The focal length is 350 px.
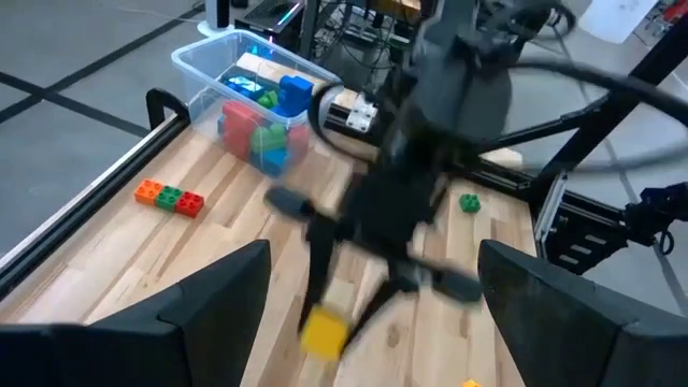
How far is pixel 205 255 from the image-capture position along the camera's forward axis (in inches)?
20.04

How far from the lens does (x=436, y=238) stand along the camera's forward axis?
637 mm

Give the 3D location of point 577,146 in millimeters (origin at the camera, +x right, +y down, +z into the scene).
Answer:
(441, -95, 658)

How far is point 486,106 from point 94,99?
227.6cm

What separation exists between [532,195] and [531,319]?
76.8 centimetres

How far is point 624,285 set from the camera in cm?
192.0

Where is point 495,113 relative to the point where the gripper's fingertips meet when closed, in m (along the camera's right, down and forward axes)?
(0.082, -0.071, 0.106)

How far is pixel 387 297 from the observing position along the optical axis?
26.3 centimetres

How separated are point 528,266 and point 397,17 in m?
1.698

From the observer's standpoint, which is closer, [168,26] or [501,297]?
[501,297]

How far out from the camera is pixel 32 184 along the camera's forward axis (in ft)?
4.808

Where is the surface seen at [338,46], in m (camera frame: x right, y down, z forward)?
(-0.060, -1.114, 2.584)

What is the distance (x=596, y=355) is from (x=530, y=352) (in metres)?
0.020

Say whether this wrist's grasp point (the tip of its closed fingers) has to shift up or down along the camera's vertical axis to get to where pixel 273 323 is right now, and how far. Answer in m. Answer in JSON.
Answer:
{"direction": "down", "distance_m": 0.152}

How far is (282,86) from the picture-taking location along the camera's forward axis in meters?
0.648

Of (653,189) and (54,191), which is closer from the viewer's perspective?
(653,189)

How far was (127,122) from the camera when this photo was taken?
6.025 feet

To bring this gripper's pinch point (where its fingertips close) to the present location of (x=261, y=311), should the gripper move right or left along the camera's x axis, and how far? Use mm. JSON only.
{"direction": "left", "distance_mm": 34}

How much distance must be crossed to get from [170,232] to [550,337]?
54.1 centimetres

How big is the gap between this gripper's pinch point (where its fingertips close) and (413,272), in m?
0.165

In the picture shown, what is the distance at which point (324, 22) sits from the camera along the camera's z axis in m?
2.218

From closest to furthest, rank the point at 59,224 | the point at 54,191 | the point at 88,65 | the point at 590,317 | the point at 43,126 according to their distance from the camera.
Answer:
1. the point at 590,317
2. the point at 59,224
3. the point at 54,191
4. the point at 43,126
5. the point at 88,65

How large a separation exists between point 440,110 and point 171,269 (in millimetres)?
432

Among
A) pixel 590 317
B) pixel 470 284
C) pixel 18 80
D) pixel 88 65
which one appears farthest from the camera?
pixel 88 65

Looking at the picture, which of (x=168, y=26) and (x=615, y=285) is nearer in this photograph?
(x=615, y=285)

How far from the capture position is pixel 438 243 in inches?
24.81

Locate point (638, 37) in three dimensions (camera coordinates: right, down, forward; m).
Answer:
(4.157, -2.270, 4.911)
